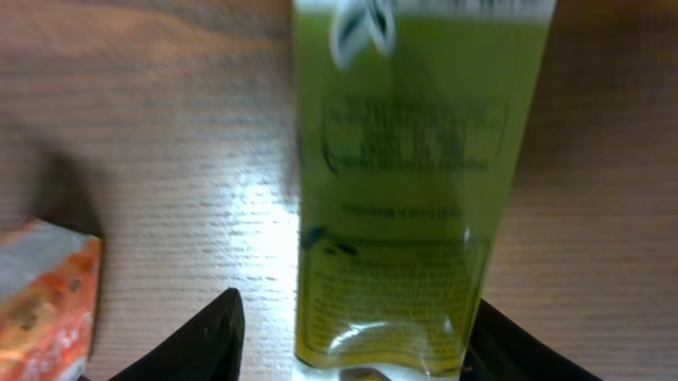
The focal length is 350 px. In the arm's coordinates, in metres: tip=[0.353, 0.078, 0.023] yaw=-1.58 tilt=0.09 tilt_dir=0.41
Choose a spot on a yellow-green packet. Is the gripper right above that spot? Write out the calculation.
Yellow-green packet: at (417, 68)
Going straight down, the gripper lands at: (339, 252)
Gap right in the picture ≈ 0.012 m
Gap up in the picture ≈ 0.065 m
Picture right, in the arm's axes = (cos(yaw), sin(yaw)) = (cos(-1.58), sin(-1.58)) = (-0.009, -1.000)
Picture up, in the arm's axes = (-sin(yaw), cos(yaw)) = (1.000, -0.009)
Move = gap right × picture right + gap up × picture up = 0.012 × (-0.009, -1.000) + 0.065 × (1.000, -0.009) = (0.065, -0.013) m
Target = tip + move = (0.353, 0.078) + (0.065, -0.013) = (0.418, 0.065) m
Distance to move = √(0.065² + (-0.013)²) = 0.066 m
Lined up (within 0.02 m)? 0.066 ≥ 0.02, so no
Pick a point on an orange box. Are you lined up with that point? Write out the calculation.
Orange box: at (50, 255)
Going straight down, the gripper lands at: (339, 252)
Gap right in the picture ≈ -0.096 m
Gap up in the picture ≈ 0.006 m
Picture right, in the arm's axes = (cos(yaw), sin(yaw)) = (cos(-1.58), sin(-1.58)) = (-0.009, -1.000)
Picture up, in the arm's axes = (-sin(yaw), cos(yaw)) = (1.000, -0.009)
Move = gap right × picture right + gap up × picture up = -0.096 × (-0.009, -1.000) + 0.006 × (1.000, -0.009) = (0.007, 0.096) m
Target = tip + move = (0.353, 0.078) + (0.007, 0.096) = (0.360, 0.174) m
Distance to move = √(0.007² + 0.096²) = 0.096 m
Lined up (within 0.02 m)? 0.096 ≥ 0.02, so no
